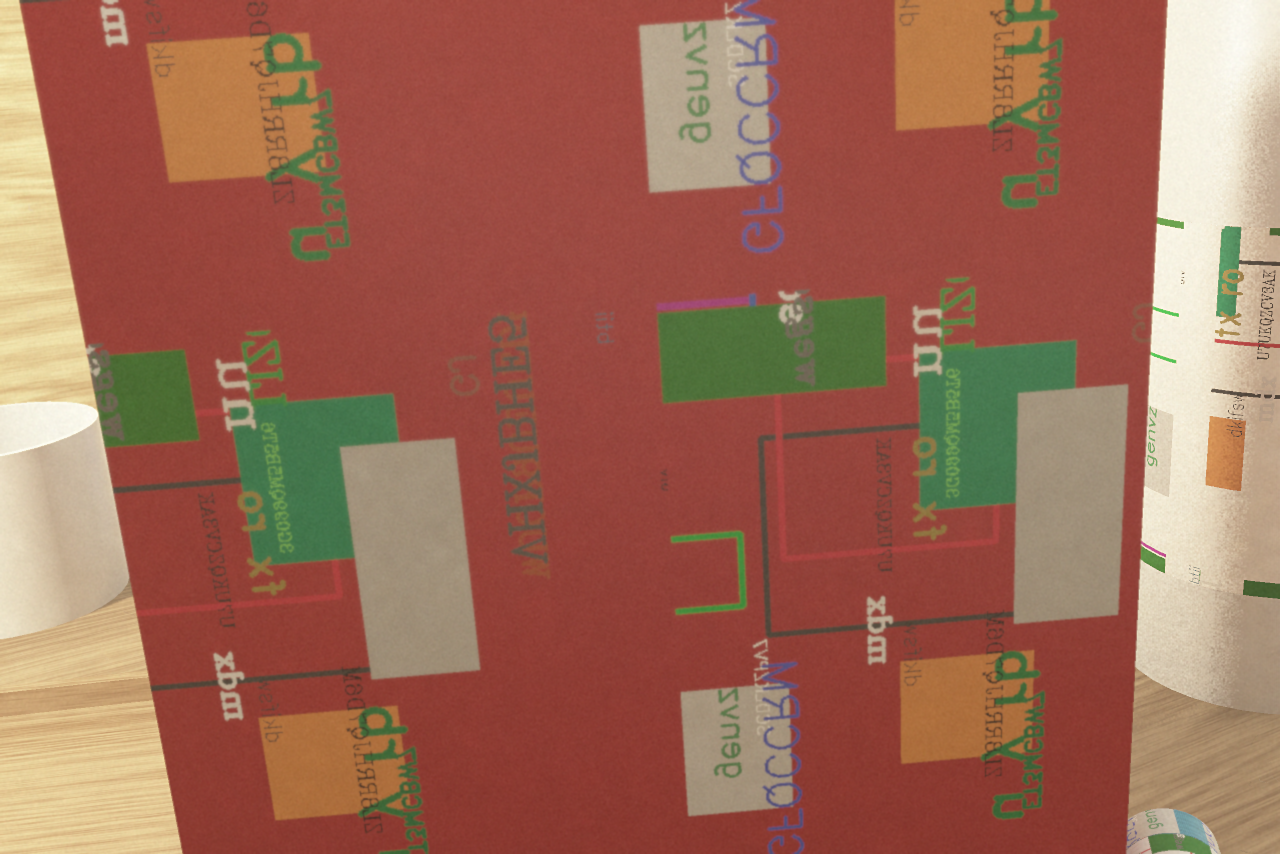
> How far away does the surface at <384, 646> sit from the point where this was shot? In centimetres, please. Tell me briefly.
Estimated at 26.8 cm.
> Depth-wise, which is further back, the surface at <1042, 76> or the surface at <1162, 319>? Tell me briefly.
The surface at <1162, 319> lies farther out.
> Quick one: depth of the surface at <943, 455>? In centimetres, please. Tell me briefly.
Estimated at 26.3 cm.
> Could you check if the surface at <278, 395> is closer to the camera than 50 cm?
Yes
